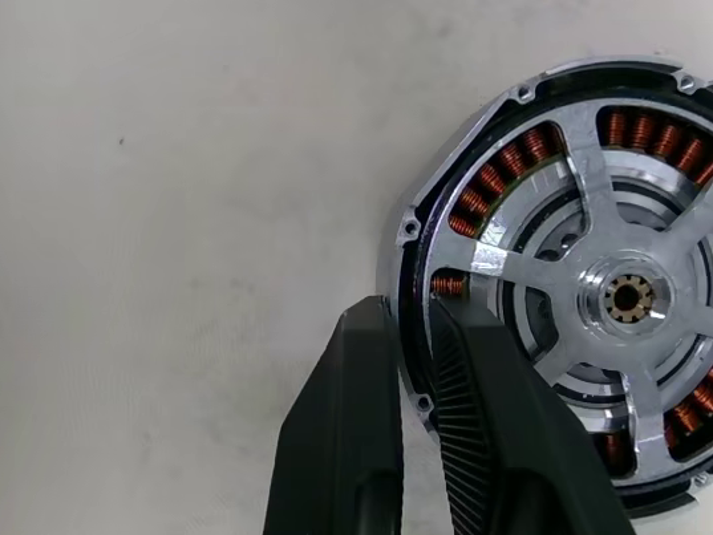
extra depth of the surface at [393, 59] over the surface at [684, 489] (cm):
2.1
depth at the surface at [15, 144] (cm):
10.2
distance from the surface at [491, 406] to the surface at [684, 489] (cm):
6.3
the surface at [466, 329]-the surface at [559, 7] closer to camera:
surface at [466, 329]
